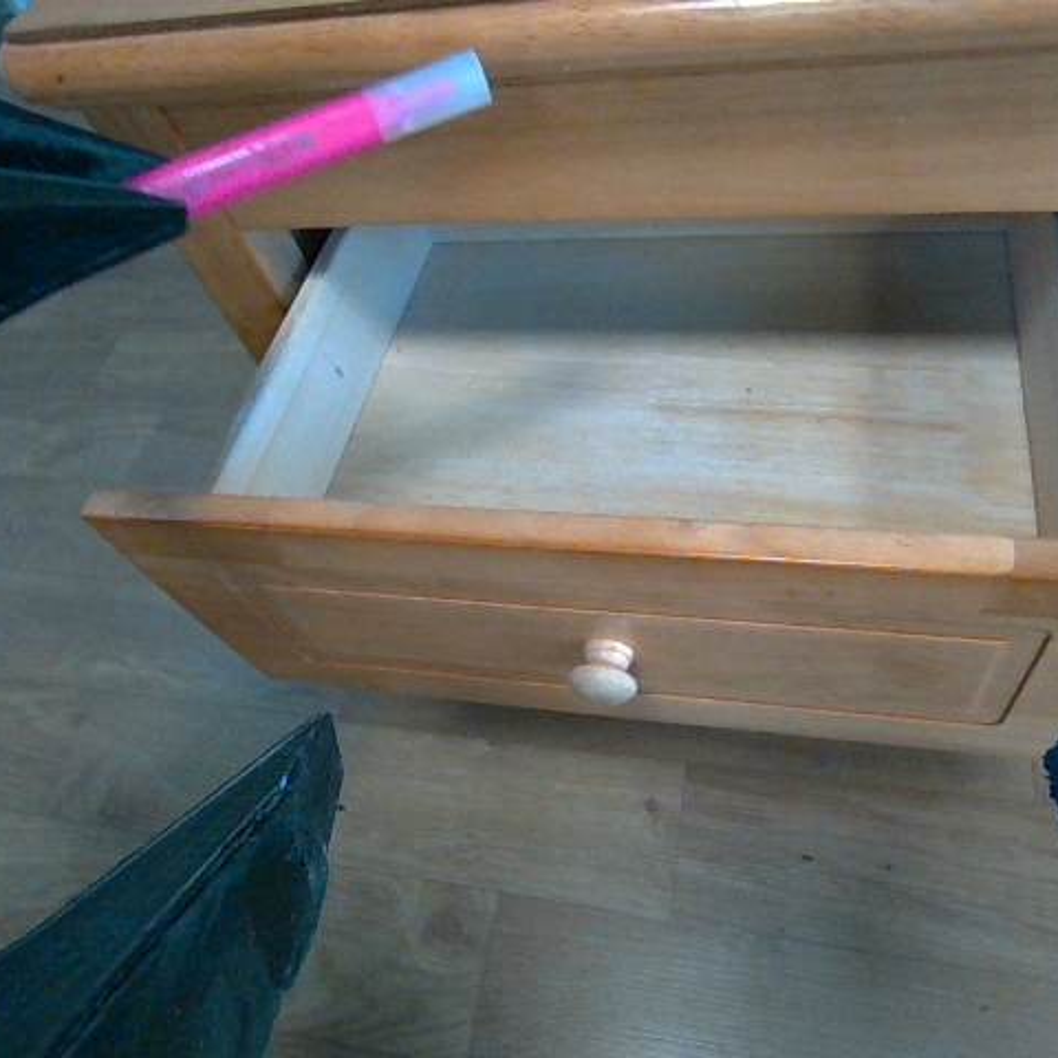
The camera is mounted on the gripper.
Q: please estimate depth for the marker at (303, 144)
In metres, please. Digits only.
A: 0.217
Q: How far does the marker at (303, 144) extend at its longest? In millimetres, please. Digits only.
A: 85
